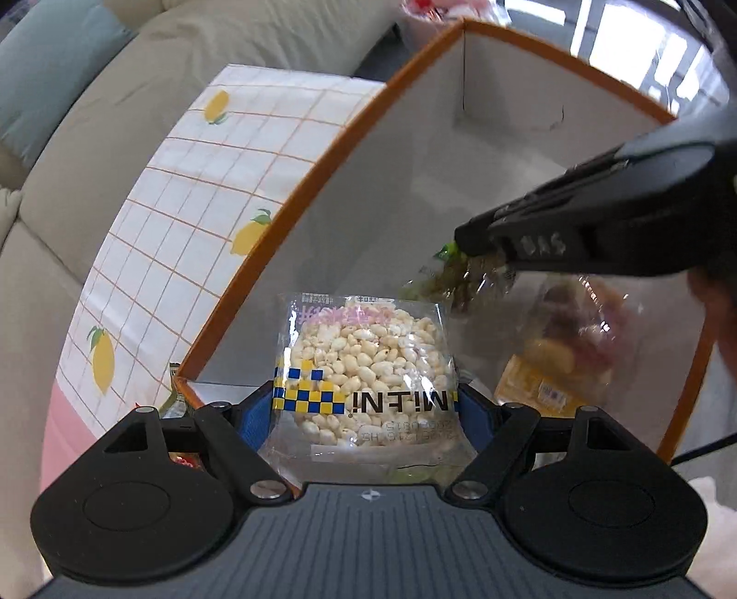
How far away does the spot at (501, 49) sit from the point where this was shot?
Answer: Looks like 0.185 metres.
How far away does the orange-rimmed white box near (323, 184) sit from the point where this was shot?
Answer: Looks like 0.171 metres.
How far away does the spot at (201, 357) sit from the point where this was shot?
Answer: Looks like 0.149 metres.
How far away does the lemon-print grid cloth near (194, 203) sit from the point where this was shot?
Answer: Looks like 0.313 metres.
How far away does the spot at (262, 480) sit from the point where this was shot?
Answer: Looks like 0.063 metres.
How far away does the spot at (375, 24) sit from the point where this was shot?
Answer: Looks like 0.596 metres.
